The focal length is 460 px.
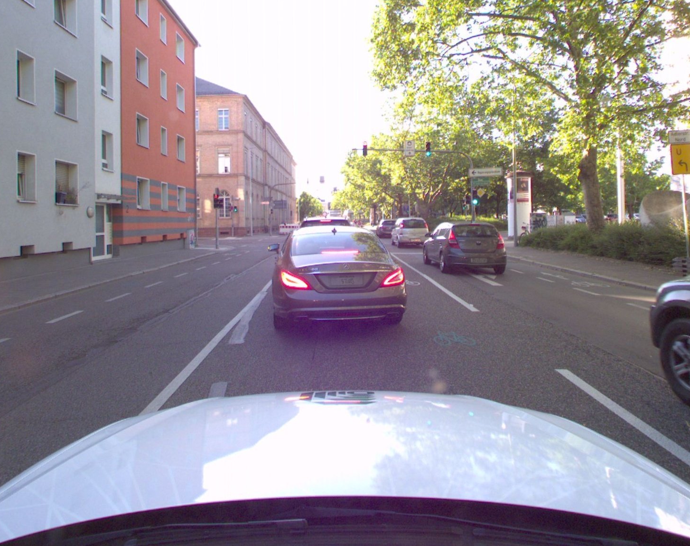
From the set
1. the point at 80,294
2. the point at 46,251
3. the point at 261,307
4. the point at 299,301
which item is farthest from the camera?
the point at 46,251

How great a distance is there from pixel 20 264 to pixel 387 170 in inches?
1867

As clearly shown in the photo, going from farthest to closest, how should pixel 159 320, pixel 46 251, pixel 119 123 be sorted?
pixel 119 123, pixel 46 251, pixel 159 320

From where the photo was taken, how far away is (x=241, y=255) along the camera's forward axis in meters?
21.5

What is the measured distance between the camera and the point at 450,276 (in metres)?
12.2

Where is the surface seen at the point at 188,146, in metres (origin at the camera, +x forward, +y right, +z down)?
(25.57, -9.05, -7.23)

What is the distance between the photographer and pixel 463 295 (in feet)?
30.3

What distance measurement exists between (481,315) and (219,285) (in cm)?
644

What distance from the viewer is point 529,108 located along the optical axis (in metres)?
19.1

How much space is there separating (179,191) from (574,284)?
2087 centimetres

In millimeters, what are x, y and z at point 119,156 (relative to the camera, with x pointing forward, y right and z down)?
(17575, -8959, -4553)

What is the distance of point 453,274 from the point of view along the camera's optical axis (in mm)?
12782

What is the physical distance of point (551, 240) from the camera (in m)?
19.4

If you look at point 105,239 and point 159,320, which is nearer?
point 159,320

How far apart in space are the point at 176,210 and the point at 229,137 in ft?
70.9

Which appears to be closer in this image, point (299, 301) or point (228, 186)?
point (299, 301)

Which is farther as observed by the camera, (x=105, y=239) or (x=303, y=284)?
(x=105, y=239)

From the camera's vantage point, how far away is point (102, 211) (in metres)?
17.6

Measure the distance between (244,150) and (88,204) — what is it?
2969cm

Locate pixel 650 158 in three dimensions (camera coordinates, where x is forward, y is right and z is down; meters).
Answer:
(17.72, 11.74, -4.39)

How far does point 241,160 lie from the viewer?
43329 mm

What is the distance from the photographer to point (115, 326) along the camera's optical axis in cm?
714

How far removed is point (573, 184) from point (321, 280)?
18.3 metres
